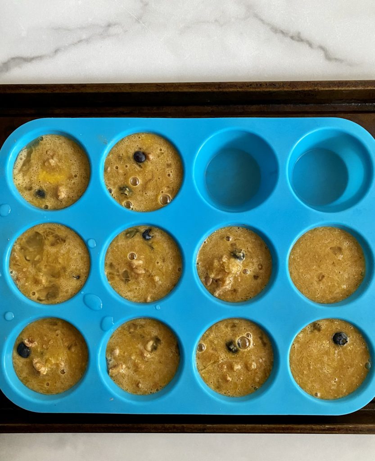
1. Give your best guess for how wide the round mold well at (119, 390) is.
7 cm
2. What width must the gripper clear to close on the muffin batter at (330, 359)?
7 cm
3. distance the round mold well at (119, 390) and the muffin batter at (330, 359)
17 cm
